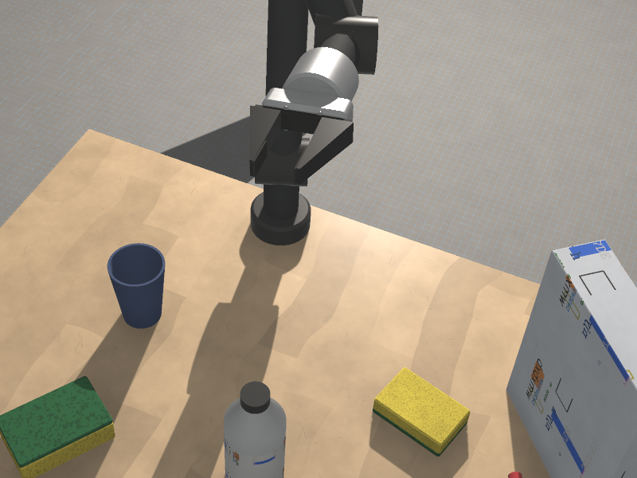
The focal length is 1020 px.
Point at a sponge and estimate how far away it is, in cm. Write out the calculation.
Pixel: (421, 411)
Endpoints: (386, 386), (456, 435)
Apparent size = sqrt((456 - 386)^2 + (435 - 386)^2) = 85 px
True size: about 9.8 cm
Depth = focal length * true size / apparent size = 1020 * 9.8 / 85 = 117.6 cm
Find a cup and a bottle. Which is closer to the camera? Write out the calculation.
Cup: pixel (138, 270), depth: about 125.3 cm
Bottle: pixel (255, 435), depth: about 102.3 cm
Comparison: 102.3 < 125.3
Closer to the camera: bottle
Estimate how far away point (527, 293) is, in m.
1.328
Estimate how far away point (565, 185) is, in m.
2.547
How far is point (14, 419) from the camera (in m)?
1.121
